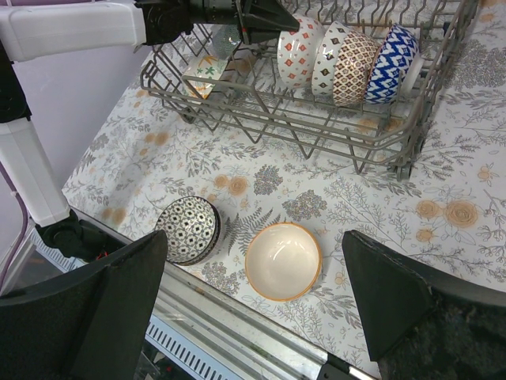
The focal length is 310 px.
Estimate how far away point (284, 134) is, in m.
0.59
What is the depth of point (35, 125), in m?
0.77
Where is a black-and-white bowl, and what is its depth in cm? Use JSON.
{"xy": [188, 222], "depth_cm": 51.4}
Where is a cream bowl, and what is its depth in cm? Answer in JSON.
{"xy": [283, 255], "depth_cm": 46.9}
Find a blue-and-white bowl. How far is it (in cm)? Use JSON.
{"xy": [399, 49], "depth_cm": 40.6}
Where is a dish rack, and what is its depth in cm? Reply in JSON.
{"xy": [250, 100], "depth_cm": 66.1}
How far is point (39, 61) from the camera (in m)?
0.73
